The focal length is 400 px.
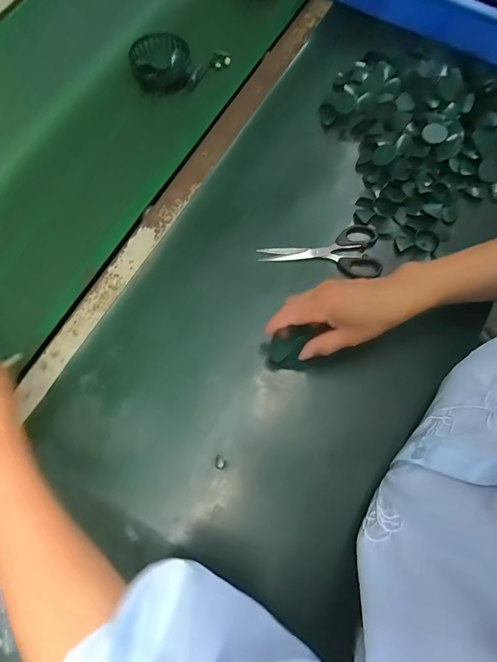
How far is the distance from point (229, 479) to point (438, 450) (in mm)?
209

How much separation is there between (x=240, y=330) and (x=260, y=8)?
0.65 metres

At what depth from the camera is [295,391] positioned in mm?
458

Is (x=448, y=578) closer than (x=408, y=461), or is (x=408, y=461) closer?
(x=448, y=578)

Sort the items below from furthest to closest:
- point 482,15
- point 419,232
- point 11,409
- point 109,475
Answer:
point 482,15 → point 419,232 → point 109,475 → point 11,409

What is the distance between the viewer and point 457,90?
52.9 centimetres

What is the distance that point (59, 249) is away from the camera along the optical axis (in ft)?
3.41

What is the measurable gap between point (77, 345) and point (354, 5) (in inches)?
27.52

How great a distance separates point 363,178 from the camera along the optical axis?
547mm

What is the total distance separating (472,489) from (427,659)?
0.348 ft

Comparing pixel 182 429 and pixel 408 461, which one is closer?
pixel 408 461

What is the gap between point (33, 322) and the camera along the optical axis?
110.6cm

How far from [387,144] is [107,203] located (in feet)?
2.36

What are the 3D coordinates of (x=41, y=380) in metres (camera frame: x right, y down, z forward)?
(-0.238, 0.057, 0.458)

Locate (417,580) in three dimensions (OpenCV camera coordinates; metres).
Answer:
(0.108, 0.160, 0.256)

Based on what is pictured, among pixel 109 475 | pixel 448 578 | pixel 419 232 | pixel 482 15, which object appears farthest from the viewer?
pixel 482 15

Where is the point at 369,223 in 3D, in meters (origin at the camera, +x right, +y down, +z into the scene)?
(0.157, -0.140, 0.518)

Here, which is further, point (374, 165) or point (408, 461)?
point (374, 165)

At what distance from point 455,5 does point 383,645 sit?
0.77 meters

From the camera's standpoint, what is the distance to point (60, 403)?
444 millimetres

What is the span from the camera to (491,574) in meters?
0.23

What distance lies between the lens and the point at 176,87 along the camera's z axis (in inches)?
23.83

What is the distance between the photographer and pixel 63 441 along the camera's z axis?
426 mm
